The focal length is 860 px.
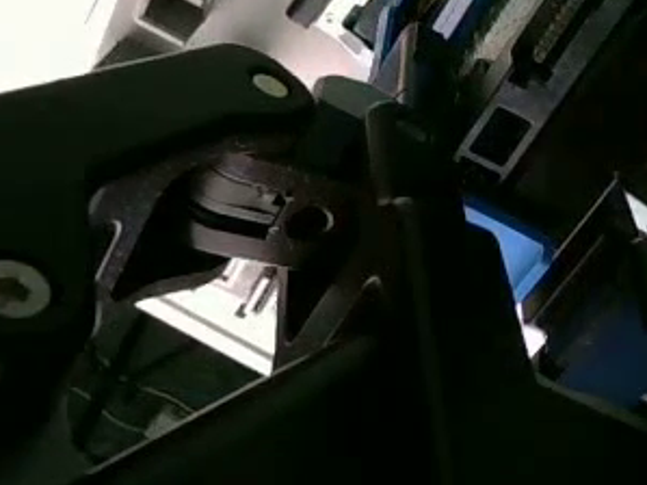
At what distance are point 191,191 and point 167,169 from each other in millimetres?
13

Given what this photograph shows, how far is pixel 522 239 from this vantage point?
133 millimetres

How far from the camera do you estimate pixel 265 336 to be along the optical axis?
635 mm

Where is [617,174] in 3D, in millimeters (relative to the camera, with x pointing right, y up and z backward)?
(47, 11, -132)

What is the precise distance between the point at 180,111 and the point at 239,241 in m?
0.020

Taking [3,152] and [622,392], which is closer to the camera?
[3,152]

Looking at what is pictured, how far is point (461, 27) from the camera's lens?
0.159 meters

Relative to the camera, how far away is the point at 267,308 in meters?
0.618

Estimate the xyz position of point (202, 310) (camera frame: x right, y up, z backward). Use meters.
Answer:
(-0.084, -0.048, -0.629)

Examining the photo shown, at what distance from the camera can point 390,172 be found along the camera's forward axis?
0.104 meters

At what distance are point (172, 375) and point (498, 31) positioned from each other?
1.553 metres

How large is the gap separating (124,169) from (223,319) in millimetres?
546

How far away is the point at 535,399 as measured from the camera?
0.270 feet

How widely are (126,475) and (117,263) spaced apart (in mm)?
38

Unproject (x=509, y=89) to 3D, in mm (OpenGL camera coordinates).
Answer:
(29, 23, -128)

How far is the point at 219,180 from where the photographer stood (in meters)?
0.109

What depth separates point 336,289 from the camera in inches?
4.18

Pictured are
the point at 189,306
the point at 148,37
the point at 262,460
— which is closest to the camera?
the point at 262,460

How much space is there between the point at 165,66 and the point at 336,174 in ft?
0.083

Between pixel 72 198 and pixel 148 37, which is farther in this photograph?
pixel 148 37

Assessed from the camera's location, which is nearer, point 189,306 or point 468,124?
point 468,124

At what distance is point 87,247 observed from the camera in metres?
0.078

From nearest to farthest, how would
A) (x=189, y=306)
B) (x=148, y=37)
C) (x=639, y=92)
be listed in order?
(x=639, y=92), (x=148, y=37), (x=189, y=306)
